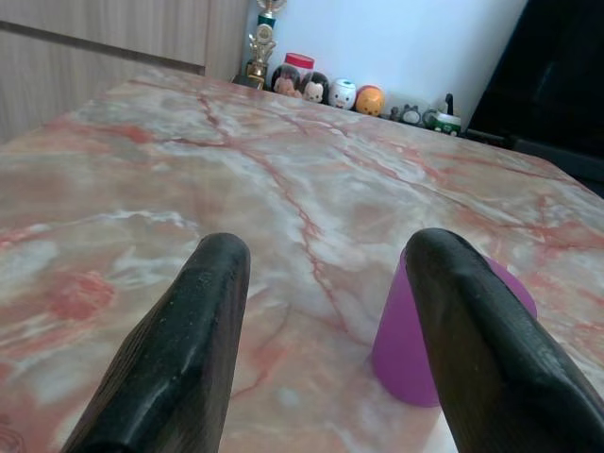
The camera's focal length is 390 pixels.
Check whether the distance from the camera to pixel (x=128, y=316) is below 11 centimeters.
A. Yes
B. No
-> B
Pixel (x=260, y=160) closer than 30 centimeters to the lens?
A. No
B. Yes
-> A
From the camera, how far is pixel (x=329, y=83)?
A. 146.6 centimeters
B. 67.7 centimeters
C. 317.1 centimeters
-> A
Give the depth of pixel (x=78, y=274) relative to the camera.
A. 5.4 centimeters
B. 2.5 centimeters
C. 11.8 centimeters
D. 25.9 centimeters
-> D
